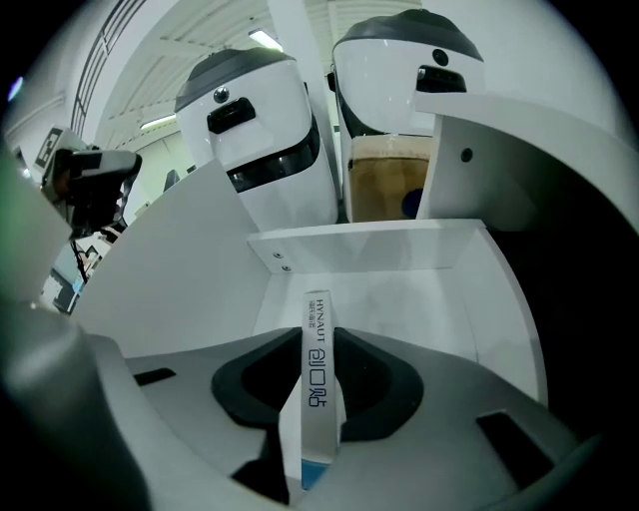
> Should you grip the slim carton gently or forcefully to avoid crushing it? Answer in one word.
Gently
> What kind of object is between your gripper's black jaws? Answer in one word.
Box
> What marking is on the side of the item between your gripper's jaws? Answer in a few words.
HYNAUT and Chinese characters
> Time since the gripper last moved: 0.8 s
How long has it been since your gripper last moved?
My gripper last moved 0.8 s ago.
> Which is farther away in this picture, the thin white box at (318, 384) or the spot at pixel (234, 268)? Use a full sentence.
Between the thin white box at (318, 384) and the spot at pixel (234, 268), the more distant from the lens is the spot at pixel (234, 268).
